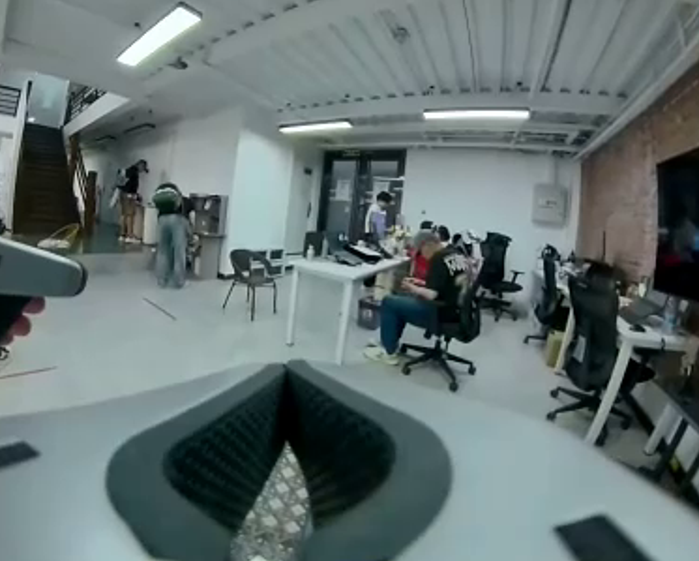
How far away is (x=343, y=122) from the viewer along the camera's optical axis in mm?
3486

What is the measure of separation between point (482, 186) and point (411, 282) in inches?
121.84

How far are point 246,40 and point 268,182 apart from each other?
2573mm

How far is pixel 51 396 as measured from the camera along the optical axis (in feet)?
3.437

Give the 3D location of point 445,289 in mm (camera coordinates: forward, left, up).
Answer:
(2136, -707, -80)

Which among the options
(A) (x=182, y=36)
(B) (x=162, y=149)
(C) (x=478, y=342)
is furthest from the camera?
(B) (x=162, y=149)

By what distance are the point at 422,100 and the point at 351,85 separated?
967mm

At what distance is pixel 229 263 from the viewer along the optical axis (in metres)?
3.998

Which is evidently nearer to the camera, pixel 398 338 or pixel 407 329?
pixel 398 338

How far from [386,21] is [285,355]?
3.003 metres

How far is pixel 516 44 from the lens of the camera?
1936 millimetres

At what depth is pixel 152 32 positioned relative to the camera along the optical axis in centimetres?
124.2

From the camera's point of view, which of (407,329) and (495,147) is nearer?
(407,329)

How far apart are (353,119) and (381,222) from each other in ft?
6.306

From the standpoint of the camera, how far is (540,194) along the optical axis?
4.274 meters

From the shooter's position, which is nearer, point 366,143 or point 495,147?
point 495,147

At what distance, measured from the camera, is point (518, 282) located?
460.4cm

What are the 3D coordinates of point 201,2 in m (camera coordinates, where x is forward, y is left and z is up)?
(1.394, 1.116, 2.244)

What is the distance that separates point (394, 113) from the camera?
345.7 cm

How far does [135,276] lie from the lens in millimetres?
3242

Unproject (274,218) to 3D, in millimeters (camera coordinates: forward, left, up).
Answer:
(4682, 1283, 1057)

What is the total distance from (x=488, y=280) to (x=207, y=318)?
12.678ft

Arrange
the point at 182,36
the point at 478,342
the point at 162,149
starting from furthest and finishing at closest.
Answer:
the point at 162,149 > the point at 478,342 > the point at 182,36
